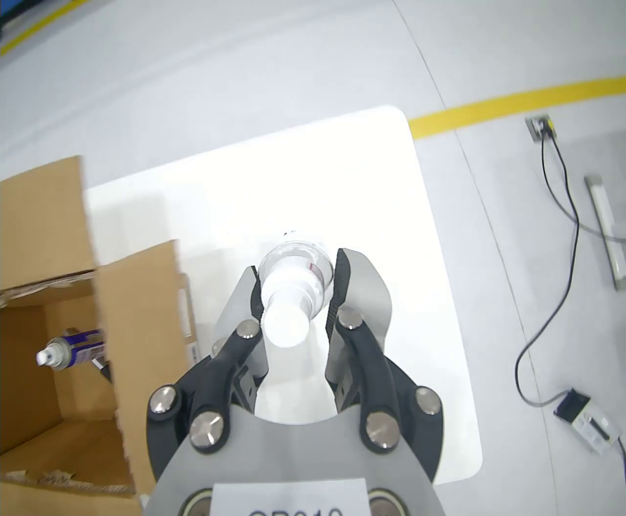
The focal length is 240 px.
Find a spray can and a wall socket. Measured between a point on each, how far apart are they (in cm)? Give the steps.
Spray can: pixel (68, 352), depth ≈ 29.7 cm
Wall socket: pixel (539, 127), depth ≈ 91.8 cm
Gap across the image ≈ 147.6 cm
Depth gap = 91.8 - 29.7 = 62.1 cm
Straight-line distance = √(gap across the image² + depth gap²) = √(147.6² + 62.1²) = 160.1 cm
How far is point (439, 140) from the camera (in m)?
0.950
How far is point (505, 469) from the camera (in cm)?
80.6
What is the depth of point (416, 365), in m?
0.344
